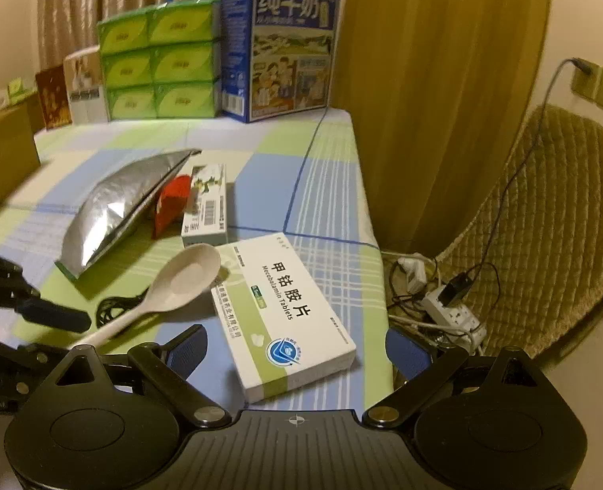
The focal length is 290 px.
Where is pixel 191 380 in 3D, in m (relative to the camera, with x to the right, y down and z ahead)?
(-0.071, 0.088, 0.170)

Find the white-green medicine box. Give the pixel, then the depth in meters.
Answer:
(285,316), 0.187 meters

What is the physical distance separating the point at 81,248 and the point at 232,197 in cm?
17.5

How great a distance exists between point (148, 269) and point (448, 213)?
80.0cm

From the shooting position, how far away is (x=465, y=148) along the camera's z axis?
2.160 ft

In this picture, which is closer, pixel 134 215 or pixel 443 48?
pixel 134 215

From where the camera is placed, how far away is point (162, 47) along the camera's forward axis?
1.386 feet

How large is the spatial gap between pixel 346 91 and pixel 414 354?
63.3 centimetres

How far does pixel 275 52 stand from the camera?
1.498 feet

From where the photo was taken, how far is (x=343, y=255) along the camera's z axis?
0.898 ft

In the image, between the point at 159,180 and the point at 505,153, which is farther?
the point at 505,153

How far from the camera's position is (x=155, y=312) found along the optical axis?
20.5cm

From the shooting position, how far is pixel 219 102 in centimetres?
52.2

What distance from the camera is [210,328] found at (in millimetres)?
202

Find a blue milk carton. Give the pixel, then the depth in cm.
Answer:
[285,50], 46.7 cm

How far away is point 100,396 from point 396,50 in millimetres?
704

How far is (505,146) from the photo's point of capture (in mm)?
632

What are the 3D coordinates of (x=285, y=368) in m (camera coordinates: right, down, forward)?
(-0.009, 0.070, 0.159)

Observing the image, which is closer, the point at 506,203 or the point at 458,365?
the point at 458,365
